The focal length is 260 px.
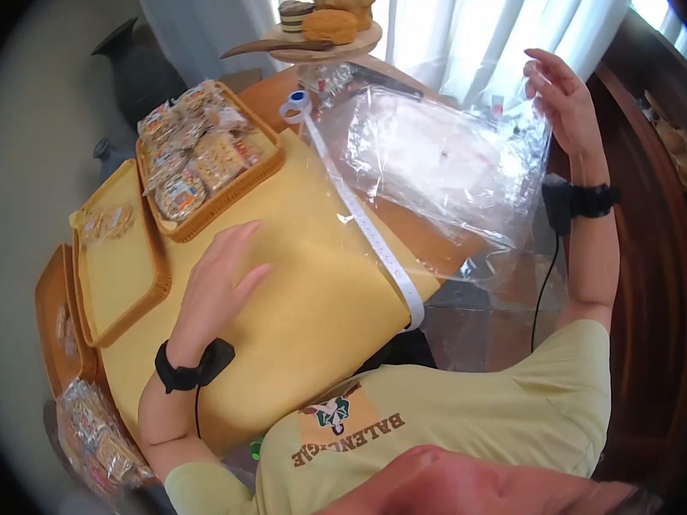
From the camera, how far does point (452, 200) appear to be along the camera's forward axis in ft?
1.23

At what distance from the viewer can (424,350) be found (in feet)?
1.74

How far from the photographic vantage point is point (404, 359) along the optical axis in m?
0.48

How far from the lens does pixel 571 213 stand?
20.8cm

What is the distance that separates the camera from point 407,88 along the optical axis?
0.46 m

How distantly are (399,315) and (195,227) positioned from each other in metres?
0.34

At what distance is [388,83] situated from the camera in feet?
1.51

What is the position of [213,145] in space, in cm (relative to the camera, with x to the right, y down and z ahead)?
(-20.9, -17.7, 35.5)

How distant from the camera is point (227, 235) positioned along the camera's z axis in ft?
0.82

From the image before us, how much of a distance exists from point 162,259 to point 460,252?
474 millimetres

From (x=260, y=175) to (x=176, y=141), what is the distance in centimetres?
19.7

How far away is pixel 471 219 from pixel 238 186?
363mm

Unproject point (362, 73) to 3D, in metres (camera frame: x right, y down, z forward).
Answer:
(0.040, -0.409, 0.479)

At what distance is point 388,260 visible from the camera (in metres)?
0.36

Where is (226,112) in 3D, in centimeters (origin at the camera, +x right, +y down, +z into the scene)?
(-22.2, -27.1, 40.3)

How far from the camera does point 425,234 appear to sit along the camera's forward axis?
373 mm

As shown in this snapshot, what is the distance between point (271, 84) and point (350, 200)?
387 millimetres
